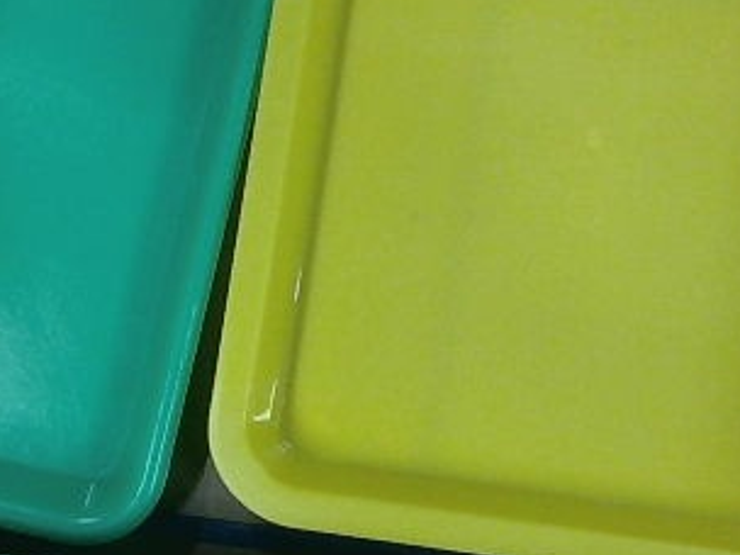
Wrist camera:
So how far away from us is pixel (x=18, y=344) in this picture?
I'd estimate 44.4 cm.
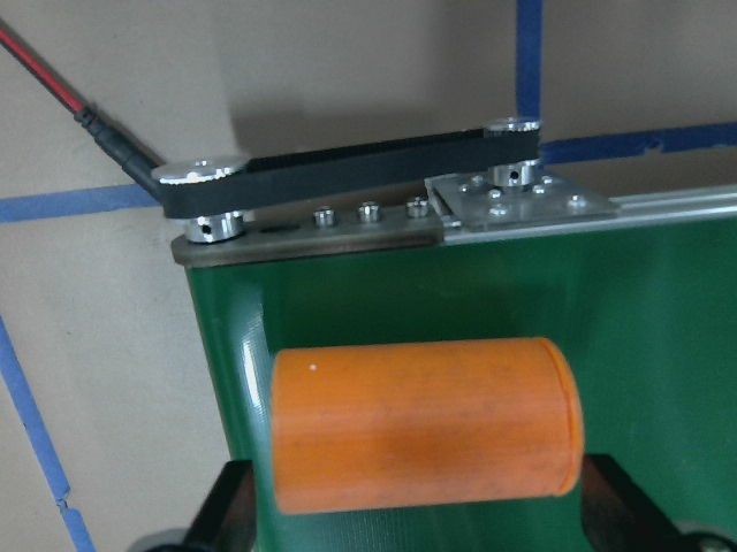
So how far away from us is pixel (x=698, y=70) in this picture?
I'd estimate 21.3 cm.
